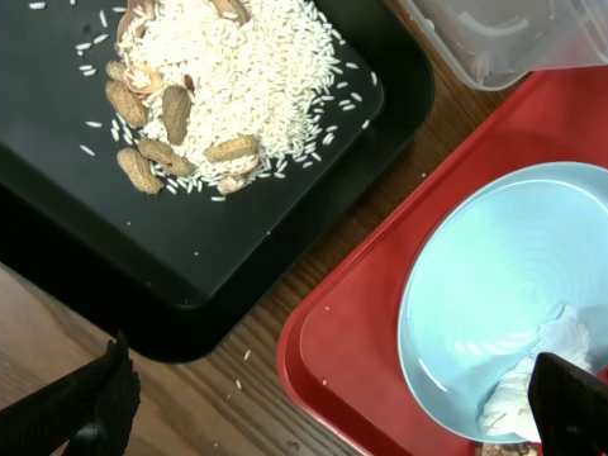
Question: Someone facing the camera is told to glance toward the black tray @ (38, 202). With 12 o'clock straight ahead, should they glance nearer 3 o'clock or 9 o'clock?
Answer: 3 o'clock

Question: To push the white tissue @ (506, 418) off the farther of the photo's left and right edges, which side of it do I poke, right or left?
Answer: right

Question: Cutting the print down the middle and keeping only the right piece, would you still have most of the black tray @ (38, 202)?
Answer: no

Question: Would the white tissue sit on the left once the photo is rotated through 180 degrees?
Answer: yes

